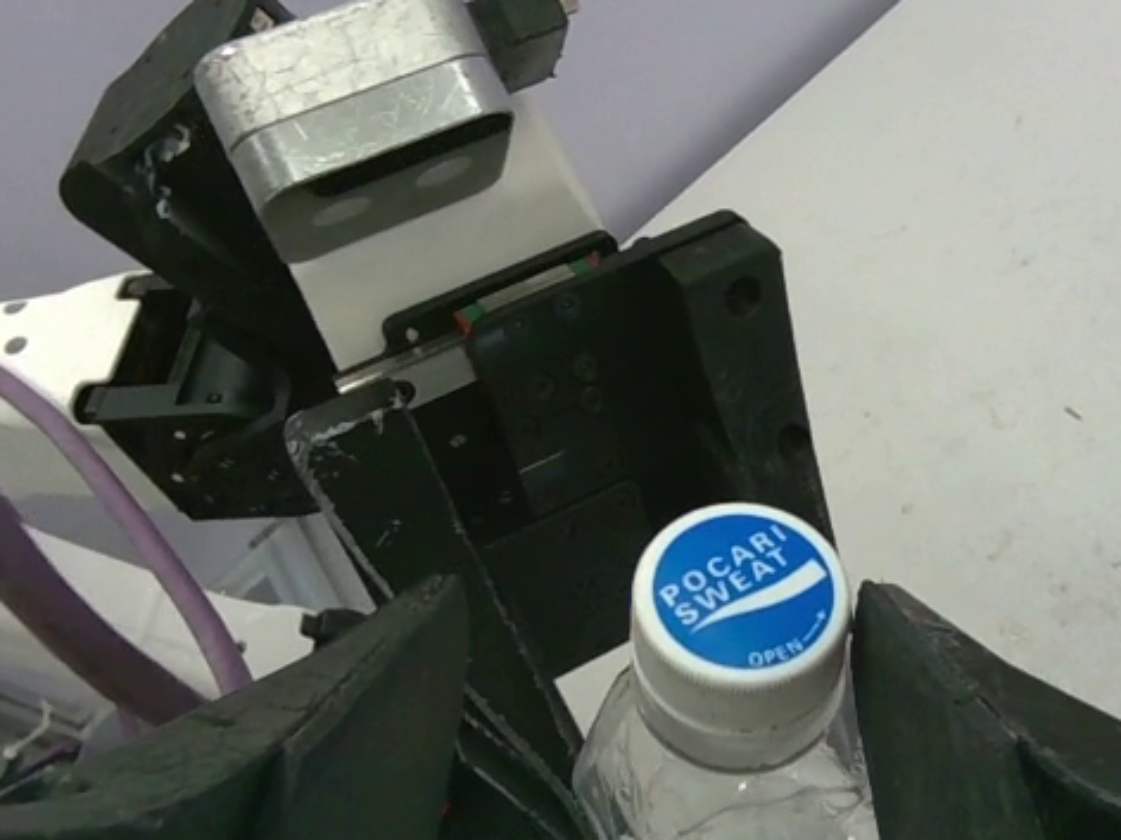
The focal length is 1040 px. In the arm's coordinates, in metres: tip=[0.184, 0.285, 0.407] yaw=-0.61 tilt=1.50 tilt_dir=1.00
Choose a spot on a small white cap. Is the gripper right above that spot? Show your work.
Small white cap: pixel (744, 596)
Where the gripper would land: (655, 596)
Error right in the picture ≈ 0.016 m
Error up in the picture ≈ -0.005 m
Picture right, in the arm's axes = (cos(yaw), sin(yaw)) = (cos(-0.61), sin(-0.61)) = (0.820, -0.573)
Picture up, in the arm's axes = (-sin(yaw), cos(yaw)) = (0.573, 0.820)
Move = error right * picture right + error up * picture up = 0.016 * (0.820, -0.573) + (-0.005) * (0.573, 0.820) = (0.010, -0.013) m
New position = tip + move = (0.184, 0.285) + (0.010, -0.013) = (0.194, 0.272) m
Distance to move = sqrt(0.010^2 + (-0.013)^2) = 0.016 m
Lined up (within 0.02 m)? 0.016 < 0.02, so yes
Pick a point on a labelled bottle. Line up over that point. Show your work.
Labelled bottle: pixel (723, 770)
Where the gripper would land: (655, 596)
Error right in the picture ≈ 0.004 m
Error up in the picture ≈ -0.021 m
Picture right, in the arm's axes = (cos(yaw), sin(yaw)) = (cos(-0.61), sin(-0.61)) = (0.820, -0.573)
Picture up, in the arm's axes = (-sin(yaw), cos(yaw)) = (0.573, 0.820)
Move = error right * picture right + error up * picture up = 0.004 * (0.820, -0.573) + (-0.021) * (0.573, 0.820) = (-0.009, -0.020) m
New position = tip + move = (0.184, 0.285) + (-0.009, -0.020) = (0.175, 0.265) m
Distance to move = sqrt((-0.009)^2 + (-0.020)^2) = 0.022 m
Lined up already (within 0.02 m)? 0.022 >= 0.02, so no
